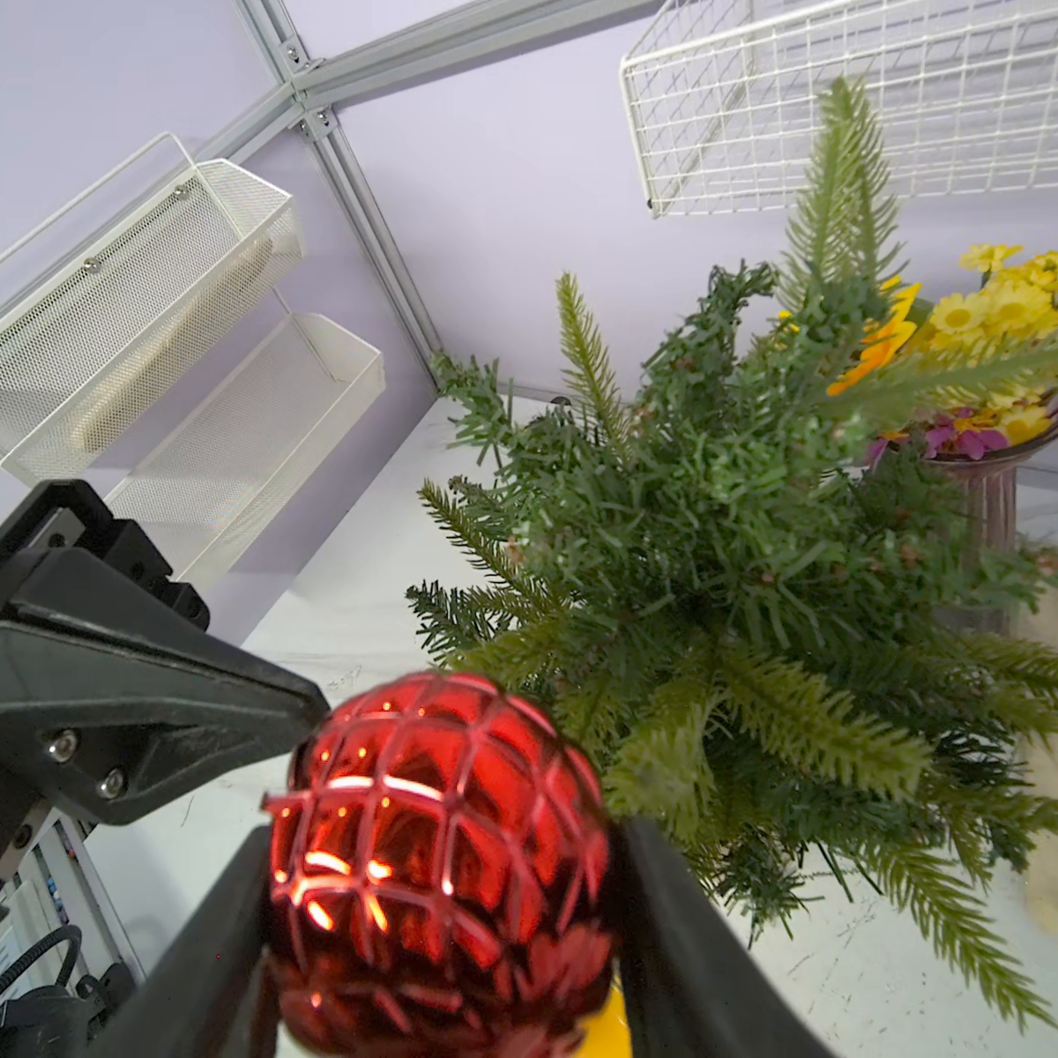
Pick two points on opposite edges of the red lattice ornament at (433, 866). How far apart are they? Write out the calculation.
Actual size ≈ 4.9 cm
Edge pixels: (272, 871), (609, 862)
Apparent size = √((609 − 272)² + (871 − 862)²) = 337 px
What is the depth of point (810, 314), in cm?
15.7
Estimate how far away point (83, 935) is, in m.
0.58
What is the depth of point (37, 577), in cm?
15.2
